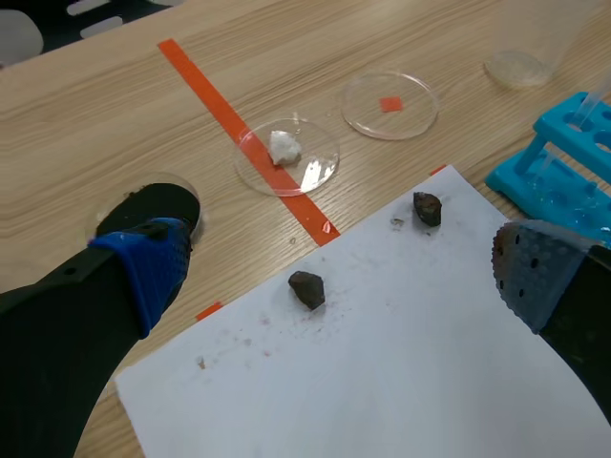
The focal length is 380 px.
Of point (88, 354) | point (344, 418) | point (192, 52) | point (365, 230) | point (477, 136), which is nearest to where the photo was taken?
point (88, 354)

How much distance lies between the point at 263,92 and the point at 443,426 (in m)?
0.327

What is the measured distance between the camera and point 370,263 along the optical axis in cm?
27.5

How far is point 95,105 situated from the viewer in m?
0.375

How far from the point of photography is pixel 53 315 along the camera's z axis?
6.6 cm

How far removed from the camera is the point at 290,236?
29.0 centimetres

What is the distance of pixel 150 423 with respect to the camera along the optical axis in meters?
0.224

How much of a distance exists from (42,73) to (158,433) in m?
0.400

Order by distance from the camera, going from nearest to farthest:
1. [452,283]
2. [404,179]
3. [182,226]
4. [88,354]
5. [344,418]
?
[88,354] → [182,226] → [344,418] → [452,283] → [404,179]

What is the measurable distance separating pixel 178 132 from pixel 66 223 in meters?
0.125

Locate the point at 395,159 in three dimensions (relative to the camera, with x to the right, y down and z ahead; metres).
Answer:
(0.075, -0.067, 0.327)

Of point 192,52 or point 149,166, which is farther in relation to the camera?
point 192,52

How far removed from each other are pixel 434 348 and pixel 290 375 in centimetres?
9.4

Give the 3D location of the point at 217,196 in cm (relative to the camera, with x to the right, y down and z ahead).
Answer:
(-7.6, -3.3, 31.2)

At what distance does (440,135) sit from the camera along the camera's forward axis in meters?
0.340

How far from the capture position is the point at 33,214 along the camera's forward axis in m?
0.307

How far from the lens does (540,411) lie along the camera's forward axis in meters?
0.222

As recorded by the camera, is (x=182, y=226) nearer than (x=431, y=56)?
Yes

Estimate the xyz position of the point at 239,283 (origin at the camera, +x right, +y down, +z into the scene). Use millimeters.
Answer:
(-50, 34, 270)

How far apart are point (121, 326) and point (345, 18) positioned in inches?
18.16

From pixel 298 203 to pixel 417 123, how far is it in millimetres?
141

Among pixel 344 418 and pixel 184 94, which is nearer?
pixel 344 418

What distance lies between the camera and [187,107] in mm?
370
